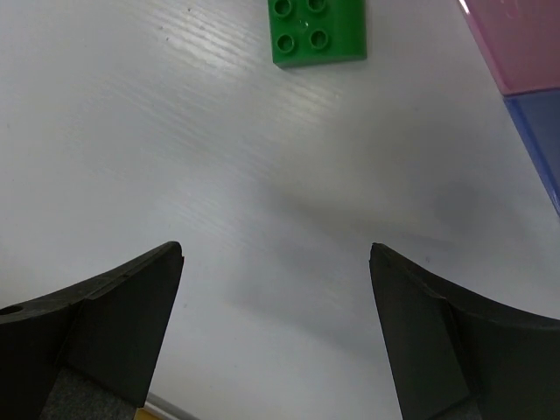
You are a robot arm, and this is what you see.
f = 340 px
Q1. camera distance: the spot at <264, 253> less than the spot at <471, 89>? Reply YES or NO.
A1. NO

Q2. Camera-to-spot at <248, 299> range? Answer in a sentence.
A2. Looking through the camera, the spot at <248, 299> is about 23.0 centimeters away.

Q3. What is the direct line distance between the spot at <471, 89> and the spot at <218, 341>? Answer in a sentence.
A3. Measured point to point, the spot at <471, 89> and the spot at <218, 341> are 22.3 centimeters apart.

